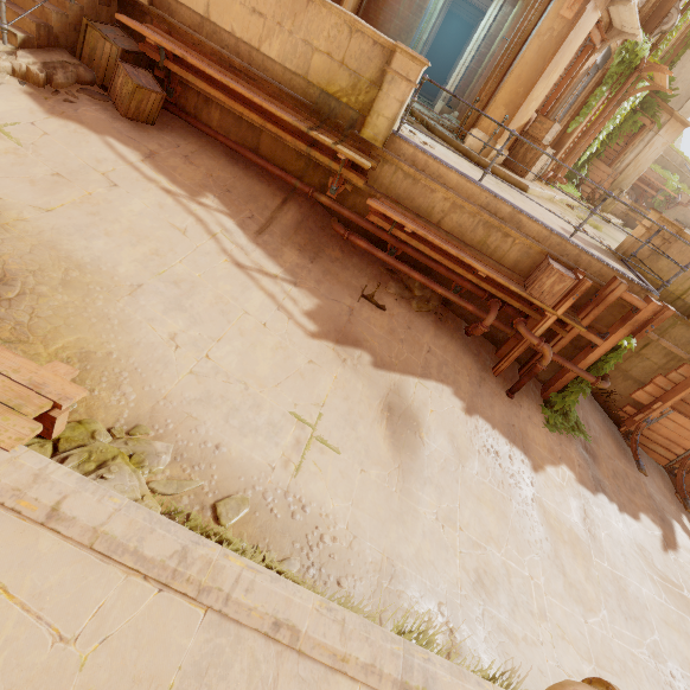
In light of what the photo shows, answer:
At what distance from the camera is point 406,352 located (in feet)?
23.3

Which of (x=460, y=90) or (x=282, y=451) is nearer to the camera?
(x=282, y=451)

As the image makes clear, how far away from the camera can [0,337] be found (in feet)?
11.5

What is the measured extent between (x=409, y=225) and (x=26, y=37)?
6.52 m

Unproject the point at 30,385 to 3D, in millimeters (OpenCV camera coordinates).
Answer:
(-2427, 312, 3000)

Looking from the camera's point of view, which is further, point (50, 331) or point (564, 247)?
point (564, 247)

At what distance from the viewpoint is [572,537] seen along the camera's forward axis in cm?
667

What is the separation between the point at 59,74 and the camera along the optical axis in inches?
231

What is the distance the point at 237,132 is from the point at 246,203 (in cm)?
161

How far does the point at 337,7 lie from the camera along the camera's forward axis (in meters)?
5.95

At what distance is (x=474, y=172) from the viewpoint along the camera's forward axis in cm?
805

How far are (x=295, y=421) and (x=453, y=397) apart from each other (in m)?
3.43

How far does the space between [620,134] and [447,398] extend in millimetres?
17664

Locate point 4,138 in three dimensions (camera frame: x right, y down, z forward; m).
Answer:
(-4.43, -2.70, 4.97)

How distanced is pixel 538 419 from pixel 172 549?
7708mm

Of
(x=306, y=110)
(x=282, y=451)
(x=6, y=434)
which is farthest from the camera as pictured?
(x=306, y=110)

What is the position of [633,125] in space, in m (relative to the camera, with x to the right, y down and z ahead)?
(12.72, -9.68, 16.12)

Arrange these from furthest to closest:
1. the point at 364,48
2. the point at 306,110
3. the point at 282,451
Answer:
the point at 306,110 → the point at 364,48 → the point at 282,451

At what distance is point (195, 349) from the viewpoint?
187 inches

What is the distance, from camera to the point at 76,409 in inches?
138

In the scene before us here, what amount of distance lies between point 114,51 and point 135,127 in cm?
119

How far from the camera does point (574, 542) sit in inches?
261

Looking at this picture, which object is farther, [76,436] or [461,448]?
[461,448]
